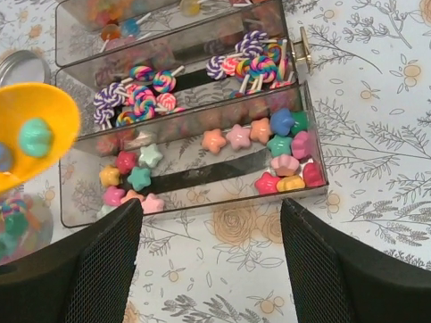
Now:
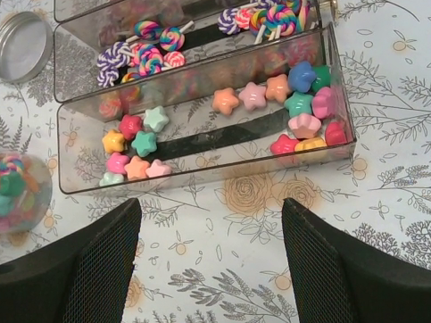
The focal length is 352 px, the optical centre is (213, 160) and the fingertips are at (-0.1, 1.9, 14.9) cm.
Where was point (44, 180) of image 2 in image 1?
[45, 219]
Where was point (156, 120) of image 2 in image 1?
[151, 157]
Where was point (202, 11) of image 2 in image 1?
[191, 56]
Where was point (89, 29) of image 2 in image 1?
[86, 70]
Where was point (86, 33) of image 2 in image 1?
[82, 73]
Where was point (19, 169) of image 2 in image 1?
[22, 209]
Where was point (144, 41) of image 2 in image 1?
[138, 82]
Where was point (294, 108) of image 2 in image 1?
[275, 148]
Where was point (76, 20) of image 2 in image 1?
[76, 65]
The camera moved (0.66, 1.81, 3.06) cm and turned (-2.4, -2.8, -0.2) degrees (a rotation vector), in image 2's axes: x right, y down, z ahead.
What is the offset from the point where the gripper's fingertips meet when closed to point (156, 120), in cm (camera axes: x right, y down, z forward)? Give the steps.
In image 1: (151, 157)
Lens distortion: small
Without the rotation = (151, 157) rotated by (2.4, 2.8, 0.2) degrees = (169, 142)
Shift in y = 142 - 120 = 22 px
Pixels from centre = 142 - 160 = -18 px
Depth = (focal length * move down - pixels from centre * move ahead) / shift = (352 * 1.81 - (-18) * 3.06) / 22 = (637.12 - (-55.08)) / 22 = 692.2 / 22 = 31.5 cm
Right of the camera = (x - centre x) * depth / focal length = (156 - 213) * 31.5 / 352 = -5.1 cm
Down from the camera = (y - centre y) * depth / focal length = (120 - 160) * 31.5 / 352 = -3.6 cm
From the fingertips = (right, down, depth) - fingertips = (-5.1, -3.6, 31.5) - (-0.1, 1.9, 14.9) = (-5.0, -5.5, 16.6) cm
Between the fingers? no
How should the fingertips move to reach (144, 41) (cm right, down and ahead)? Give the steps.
In image 1: (138, 82)
Lens distortion: small
Without the rotation = (138, 82) rotated by (2.4, 2.8, 0.2) degrees = (155, 67)
Shift in y = 67 - 41 = 26 px
Pixels from centre = 67 - 160 = -93 px
Depth = (focal length * move down - pixels from centre * move ahead) / shift = (352 * 1.81 - (-93) * 3.06) / 26 = (637.12 - (-284.58)) / 26 = 921.7 / 26 = 35.5 cm
Right of the camera = (x - centre x) * depth / focal length = (144 - 213) * 35.5 / 352 = -7.0 cm
Down from the camera = (y - centre y) * depth / focal length = (41 - 160) * 35.5 / 352 = -12.0 cm
From the fingertips = (right, down, depth) - fingertips = (-7.0, -12.0, 35.5) - (-0.1, 1.9, 14.9) = (-6.9, -13.9, 20.6) cm
Between the fingers? no
